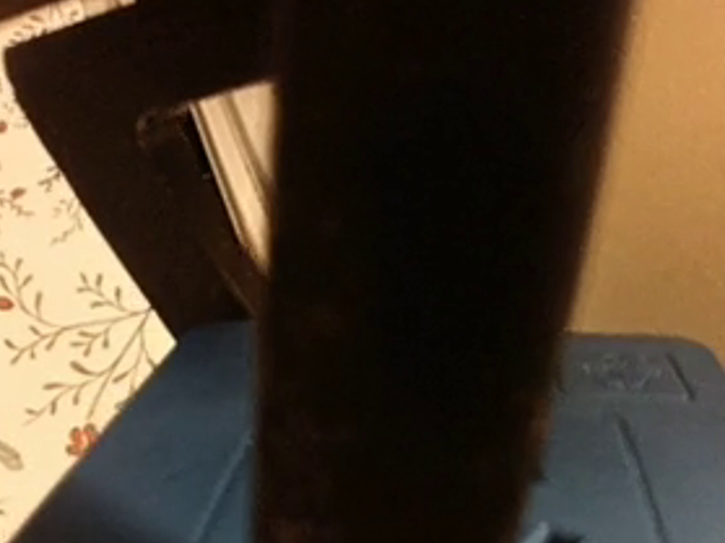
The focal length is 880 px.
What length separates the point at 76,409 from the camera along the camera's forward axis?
371mm

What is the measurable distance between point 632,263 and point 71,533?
17.44 inches

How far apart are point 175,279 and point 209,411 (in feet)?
0.10

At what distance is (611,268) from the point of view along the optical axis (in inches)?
18.20

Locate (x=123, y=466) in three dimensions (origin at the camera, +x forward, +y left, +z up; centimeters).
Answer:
(6.7, 1.9, -1.5)

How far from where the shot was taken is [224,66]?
0.10 meters

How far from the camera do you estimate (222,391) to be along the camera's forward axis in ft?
0.28

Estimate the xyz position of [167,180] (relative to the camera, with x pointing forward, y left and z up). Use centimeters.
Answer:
(10.5, 2.4, 1.1)

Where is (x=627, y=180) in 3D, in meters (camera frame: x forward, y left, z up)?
(0.497, -0.153, 0.054)

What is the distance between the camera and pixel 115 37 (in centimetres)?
10.2

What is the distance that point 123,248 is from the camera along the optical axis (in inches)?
4.23

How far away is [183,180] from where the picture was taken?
10.7cm

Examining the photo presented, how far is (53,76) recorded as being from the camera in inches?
4.09

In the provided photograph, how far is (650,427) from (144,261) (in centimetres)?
6.4

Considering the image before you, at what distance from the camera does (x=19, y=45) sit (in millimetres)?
104
